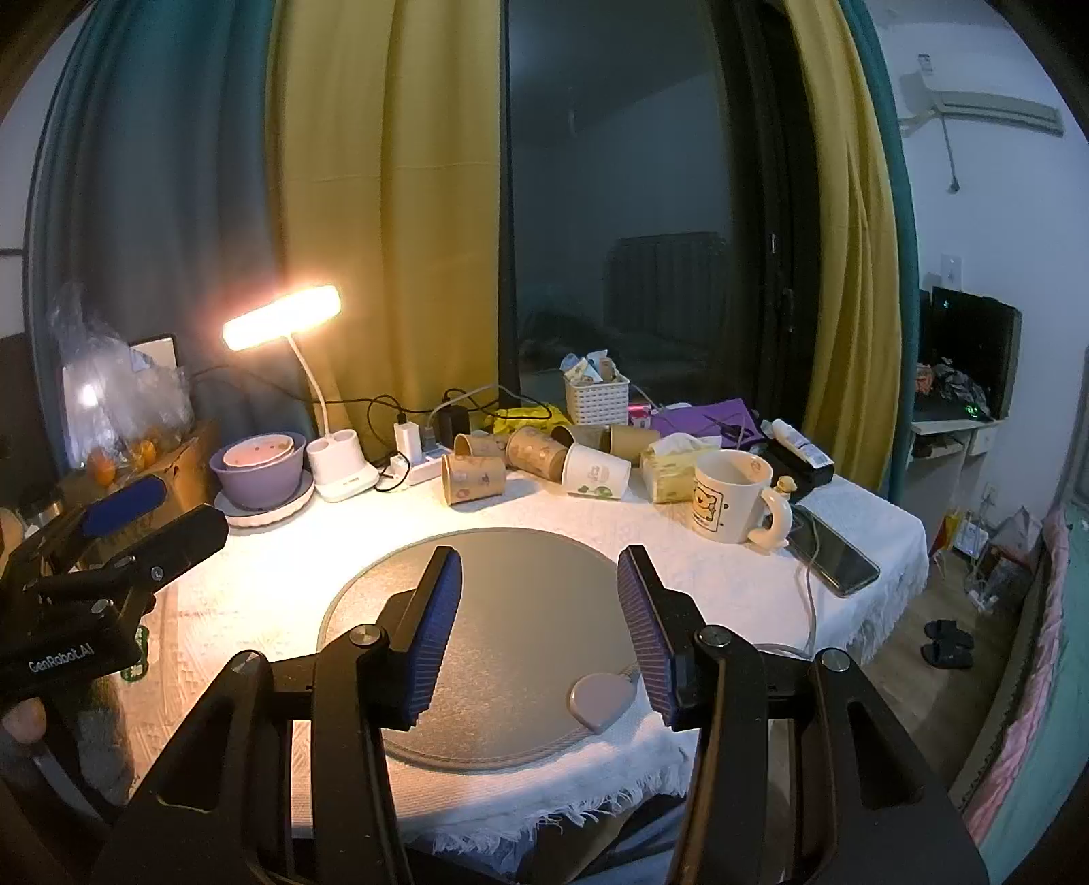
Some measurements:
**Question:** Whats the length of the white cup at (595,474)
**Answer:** around 8.9 centimeters

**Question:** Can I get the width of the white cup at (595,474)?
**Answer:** around 6.3 centimeters

